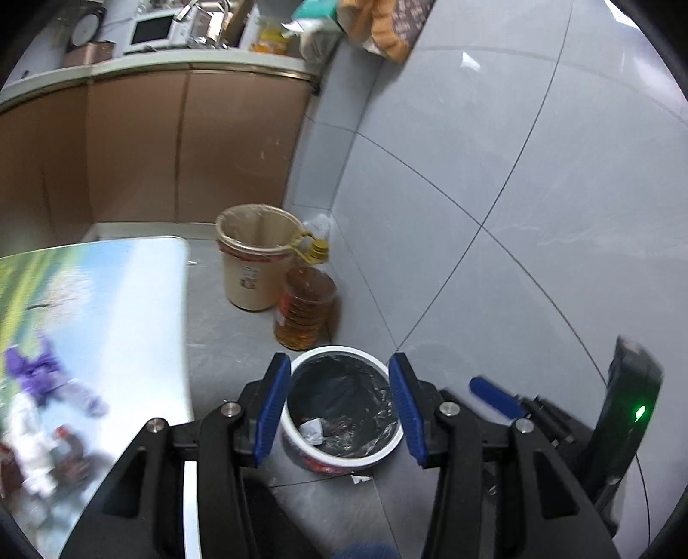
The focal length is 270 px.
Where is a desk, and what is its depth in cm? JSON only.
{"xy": [130, 322], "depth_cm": 21.8}
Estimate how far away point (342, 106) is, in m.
0.669
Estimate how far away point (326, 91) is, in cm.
62.3
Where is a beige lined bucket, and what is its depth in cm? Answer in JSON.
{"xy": [253, 266], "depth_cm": 71.3}
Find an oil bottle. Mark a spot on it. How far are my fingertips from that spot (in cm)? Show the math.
Where the fingertips would meet: pixel (340, 358), depth ~ 13.1 cm
Oil bottle: pixel (305, 307), depth ~ 69.3 cm
Forward = object depth - fingertip depth = 69.3 - 13.1 = 56.2 cm
Right of the fingertips ~ -9.4 cm
Down from the fingertips ~ 1.2 cm
Straight-line distance = sqrt(forward**2 + right**2 + down**2) = sqrt(56.2**2 + (-9.4)**2 + 1.2**2) = 57.0 cm
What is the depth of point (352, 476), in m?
0.560
